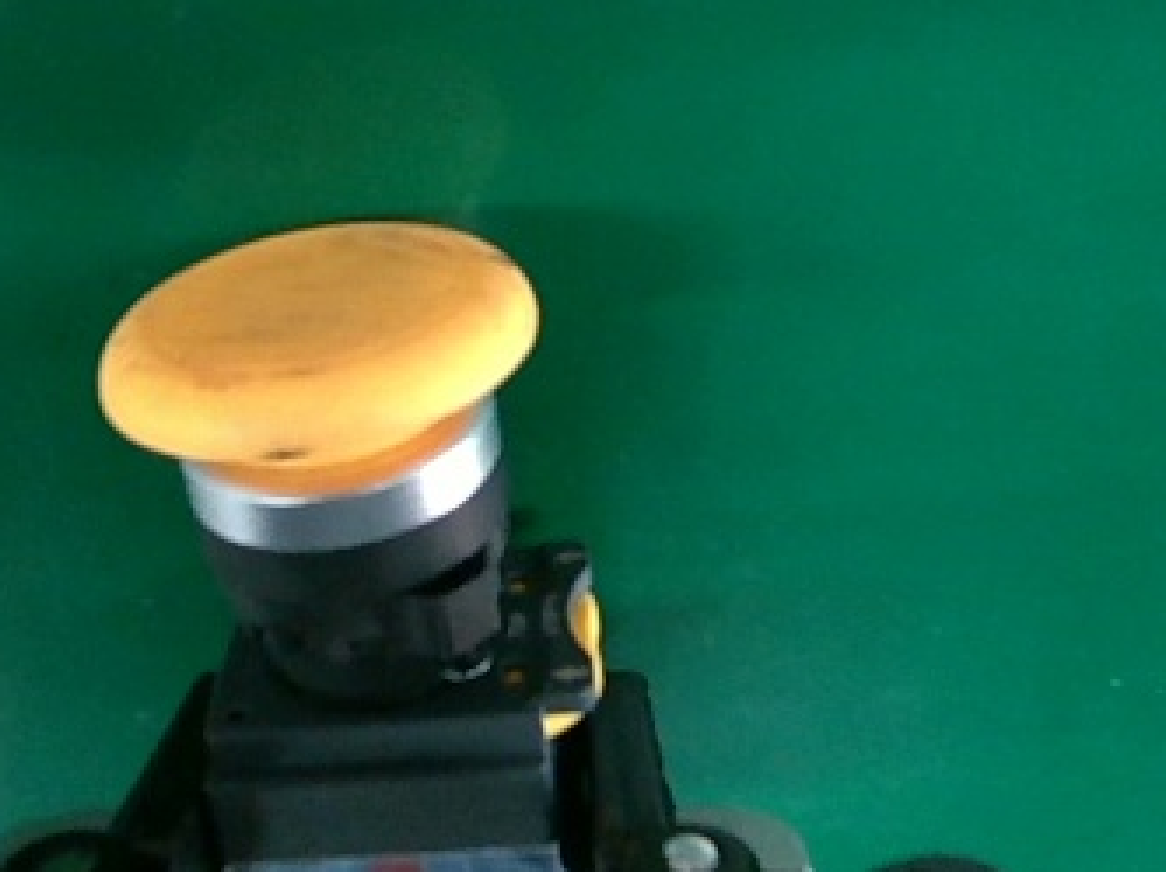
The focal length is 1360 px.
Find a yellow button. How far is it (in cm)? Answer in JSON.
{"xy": [302, 362], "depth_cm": 11.1}
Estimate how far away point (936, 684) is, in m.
0.161
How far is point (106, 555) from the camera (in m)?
0.152
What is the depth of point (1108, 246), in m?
0.142
